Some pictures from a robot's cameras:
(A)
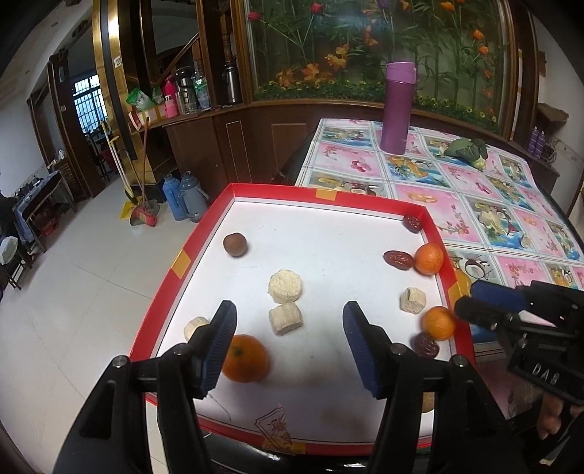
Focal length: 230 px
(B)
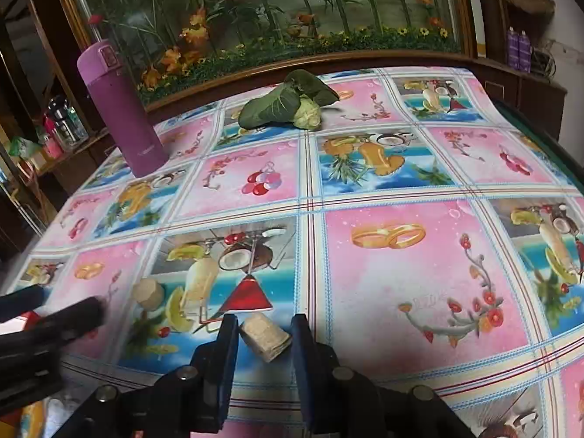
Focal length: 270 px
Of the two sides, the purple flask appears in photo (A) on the right.
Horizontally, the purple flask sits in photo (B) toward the left.
